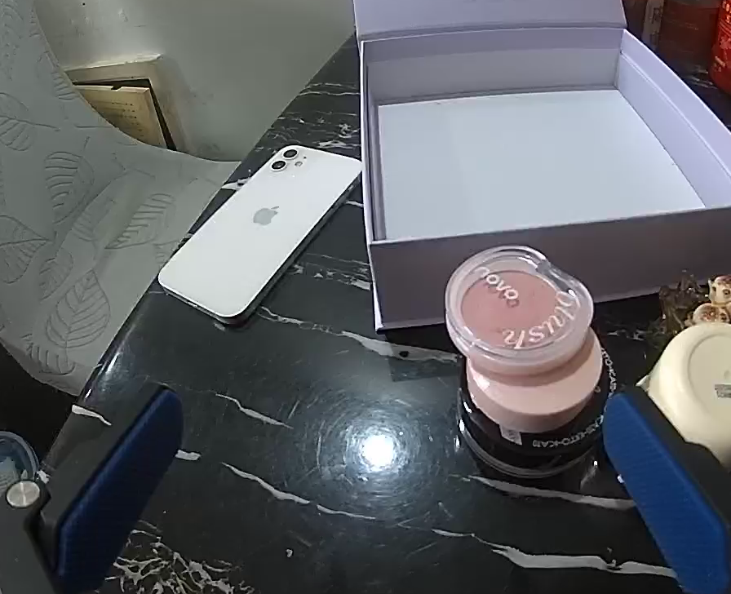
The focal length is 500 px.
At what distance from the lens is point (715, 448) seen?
13.0 centimetres

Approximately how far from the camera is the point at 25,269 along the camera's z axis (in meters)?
0.634

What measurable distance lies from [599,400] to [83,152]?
0.861 meters

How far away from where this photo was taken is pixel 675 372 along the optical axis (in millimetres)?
146

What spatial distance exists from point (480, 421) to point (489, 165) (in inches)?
7.78

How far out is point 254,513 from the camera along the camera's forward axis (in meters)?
0.202

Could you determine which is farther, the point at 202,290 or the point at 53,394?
the point at 53,394

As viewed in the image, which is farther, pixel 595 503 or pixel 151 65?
pixel 151 65

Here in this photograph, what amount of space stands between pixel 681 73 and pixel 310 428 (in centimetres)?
45.9

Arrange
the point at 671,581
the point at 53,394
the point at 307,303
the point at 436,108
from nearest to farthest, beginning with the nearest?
the point at 671,581 < the point at 307,303 < the point at 436,108 < the point at 53,394

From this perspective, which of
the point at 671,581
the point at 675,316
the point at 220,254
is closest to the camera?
the point at 671,581

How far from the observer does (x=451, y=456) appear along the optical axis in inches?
8.22

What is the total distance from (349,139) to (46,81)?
681 millimetres

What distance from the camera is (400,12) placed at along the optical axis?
1.115ft

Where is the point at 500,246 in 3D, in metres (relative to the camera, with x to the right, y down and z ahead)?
(0.058, -0.021, 0.211)

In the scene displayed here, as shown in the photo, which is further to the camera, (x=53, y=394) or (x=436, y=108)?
(x=53, y=394)

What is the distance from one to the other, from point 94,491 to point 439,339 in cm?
19.3

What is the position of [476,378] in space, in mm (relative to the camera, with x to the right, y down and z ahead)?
(39, 29, 172)

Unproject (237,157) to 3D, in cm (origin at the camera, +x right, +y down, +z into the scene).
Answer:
(-24.8, -26.0, 90.9)

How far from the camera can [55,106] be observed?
70.1 centimetres

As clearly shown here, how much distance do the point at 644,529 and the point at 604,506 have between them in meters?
0.021

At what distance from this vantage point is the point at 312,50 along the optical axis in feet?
2.239

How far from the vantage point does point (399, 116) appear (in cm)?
37.0
